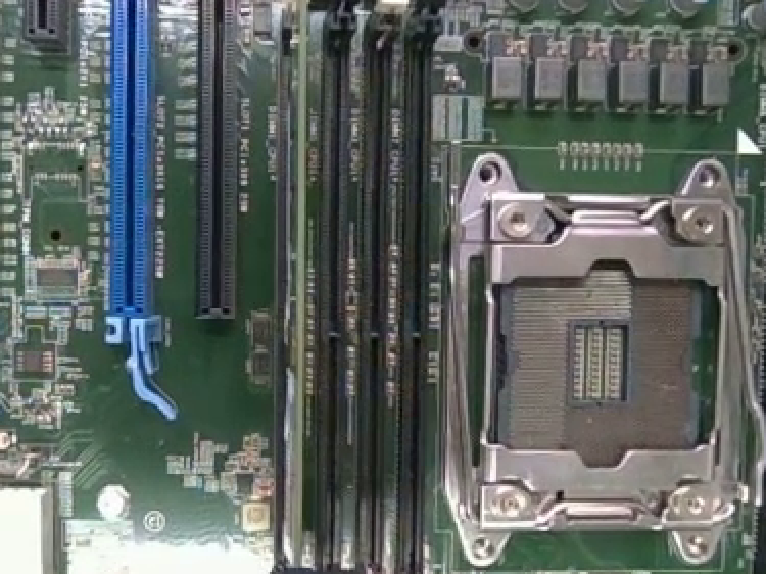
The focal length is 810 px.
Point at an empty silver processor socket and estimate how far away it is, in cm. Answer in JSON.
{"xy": [597, 358], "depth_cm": 19.9}
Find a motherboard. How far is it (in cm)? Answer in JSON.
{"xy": [86, 519], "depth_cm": 20.0}
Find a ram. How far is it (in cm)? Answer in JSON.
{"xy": [291, 295], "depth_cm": 19.8}
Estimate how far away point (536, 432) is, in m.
0.199
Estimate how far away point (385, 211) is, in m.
0.197
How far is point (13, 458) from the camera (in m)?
0.198
